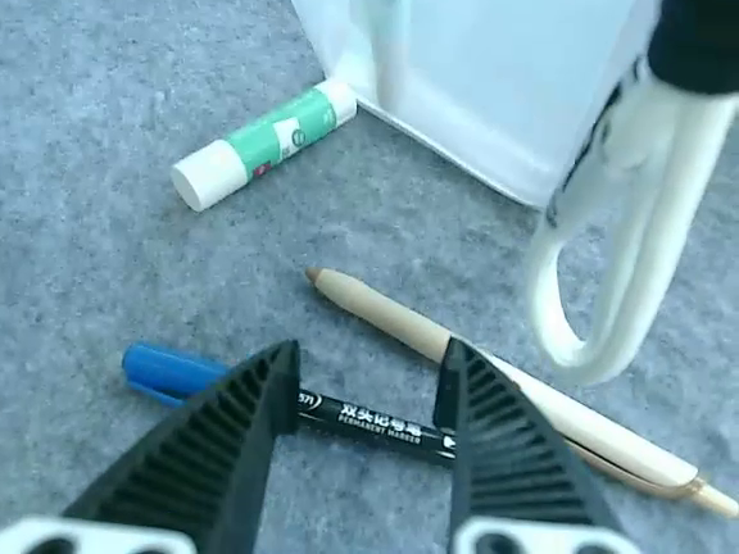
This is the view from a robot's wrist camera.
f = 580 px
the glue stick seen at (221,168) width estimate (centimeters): 1.8
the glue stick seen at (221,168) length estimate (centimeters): 8.4
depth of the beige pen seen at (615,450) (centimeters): 16.9
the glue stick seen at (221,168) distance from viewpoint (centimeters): 21.5
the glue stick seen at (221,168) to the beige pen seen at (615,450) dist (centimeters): 16.0
